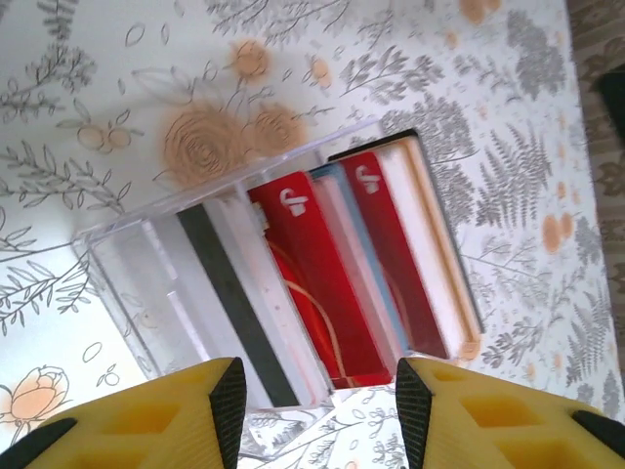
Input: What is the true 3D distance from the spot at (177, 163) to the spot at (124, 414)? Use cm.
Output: They're about 12.6 centimetres apart.
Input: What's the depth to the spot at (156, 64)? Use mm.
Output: Approximately 168 millimetres.
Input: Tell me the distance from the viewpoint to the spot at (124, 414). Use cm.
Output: I'd say 6.7 centimetres.
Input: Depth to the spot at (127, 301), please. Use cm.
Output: Estimated at 15.6 centimetres.
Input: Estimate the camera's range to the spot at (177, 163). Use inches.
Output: Maybe 6.7 inches.
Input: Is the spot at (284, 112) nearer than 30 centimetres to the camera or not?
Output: yep
